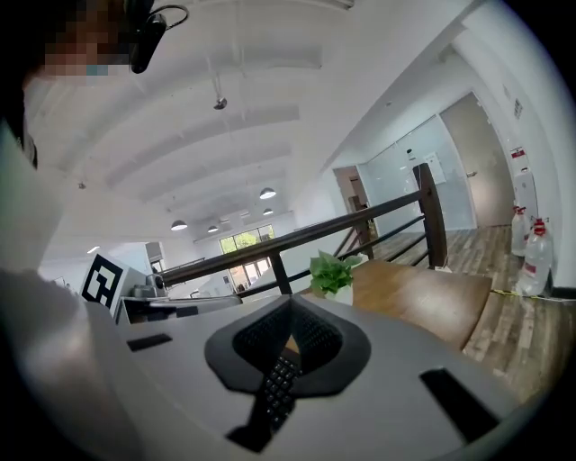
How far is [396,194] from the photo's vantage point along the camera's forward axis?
2.945m

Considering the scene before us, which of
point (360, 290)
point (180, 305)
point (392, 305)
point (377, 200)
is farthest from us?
point (377, 200)

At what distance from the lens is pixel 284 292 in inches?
27.08

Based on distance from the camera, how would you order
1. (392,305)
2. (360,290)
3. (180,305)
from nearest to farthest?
(180,305), (392,305), (360,290)

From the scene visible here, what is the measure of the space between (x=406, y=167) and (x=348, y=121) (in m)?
1.978

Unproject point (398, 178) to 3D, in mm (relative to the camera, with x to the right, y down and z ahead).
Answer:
(2659, -1248, 2747)

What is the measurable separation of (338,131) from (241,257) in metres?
2.440

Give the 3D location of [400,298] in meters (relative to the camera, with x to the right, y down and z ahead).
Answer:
(0.344, 0.217, 0.330)

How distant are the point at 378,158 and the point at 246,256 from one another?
13.598ft

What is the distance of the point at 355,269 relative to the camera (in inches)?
26.74

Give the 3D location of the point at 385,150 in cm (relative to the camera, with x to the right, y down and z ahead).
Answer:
(243.6, -201.3, 280.0)

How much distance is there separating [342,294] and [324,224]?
1.436 ft

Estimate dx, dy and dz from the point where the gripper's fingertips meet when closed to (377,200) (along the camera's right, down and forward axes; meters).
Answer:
(2.587, -0.910, 3.506)

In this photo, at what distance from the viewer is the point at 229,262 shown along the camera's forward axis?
0.651 m

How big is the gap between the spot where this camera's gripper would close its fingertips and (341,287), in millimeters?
331

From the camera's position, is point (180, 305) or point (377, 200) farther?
point (377, 200)

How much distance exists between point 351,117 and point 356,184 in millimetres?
2497

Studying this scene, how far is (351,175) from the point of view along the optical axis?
376.2 centimetres

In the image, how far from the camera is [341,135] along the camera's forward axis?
6.346 ft

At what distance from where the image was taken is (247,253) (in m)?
0.670

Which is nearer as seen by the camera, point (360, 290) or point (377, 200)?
point (360, 290)

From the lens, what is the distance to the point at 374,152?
311.3 cm

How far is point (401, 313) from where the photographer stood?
0.894 ft

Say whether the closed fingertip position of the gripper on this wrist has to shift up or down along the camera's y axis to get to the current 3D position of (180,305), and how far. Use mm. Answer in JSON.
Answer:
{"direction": "down", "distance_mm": 20}

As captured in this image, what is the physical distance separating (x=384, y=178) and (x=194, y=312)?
14.040 ft
